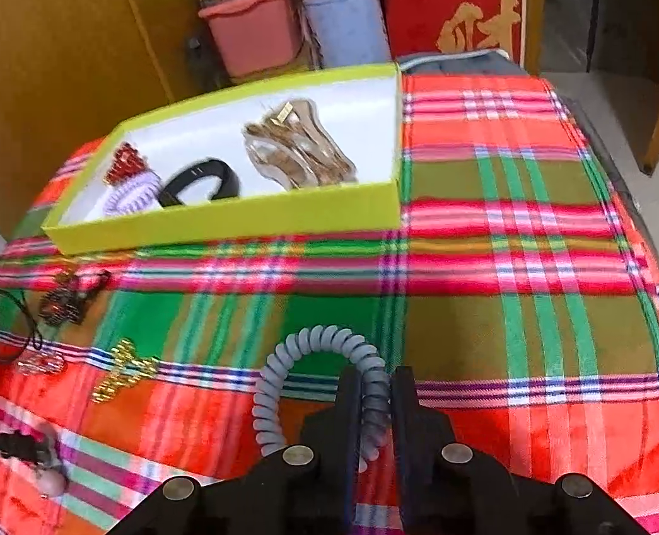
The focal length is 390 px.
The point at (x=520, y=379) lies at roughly 138 mm from the camera.
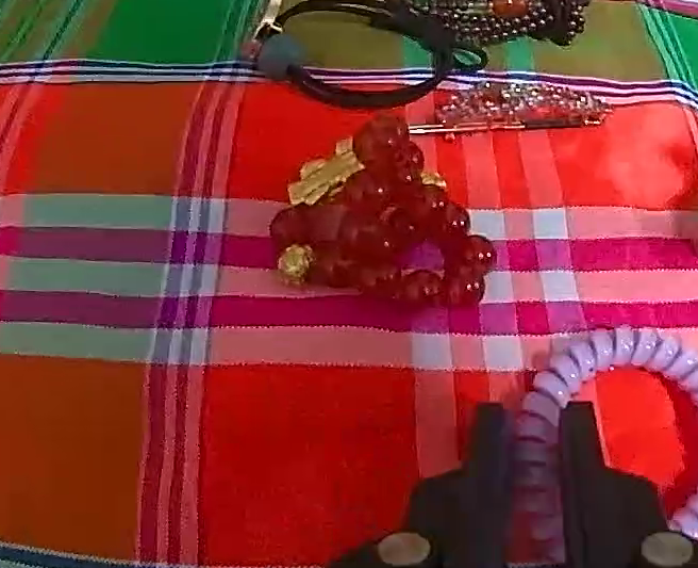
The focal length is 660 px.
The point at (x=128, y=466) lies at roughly 127 mm from the camera.
